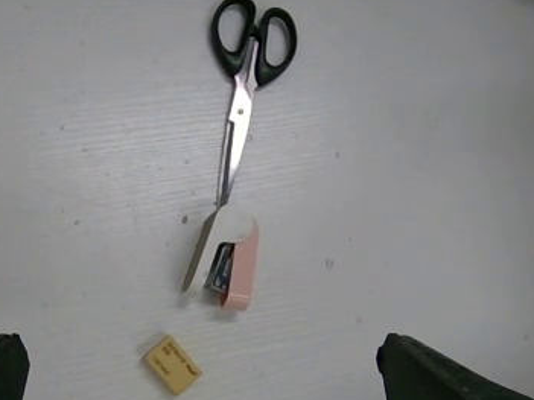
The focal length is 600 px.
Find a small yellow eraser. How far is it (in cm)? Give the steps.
Pixel: (166, 358)
Edge pixels: (155, 345), (190, 385)
Apparent size = √((190 - 155)² + (385 - 345)²) = 53 px
True size ≈ 3.3 cm
Depth = focal length · true size / apparent size = 600 · 3.3 / 53 = 37.4 cm
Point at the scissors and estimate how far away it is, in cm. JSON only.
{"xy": [247, 64], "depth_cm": 42.1}
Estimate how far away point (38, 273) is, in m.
0.365
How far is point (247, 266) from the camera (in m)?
0.381
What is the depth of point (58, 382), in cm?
36.0
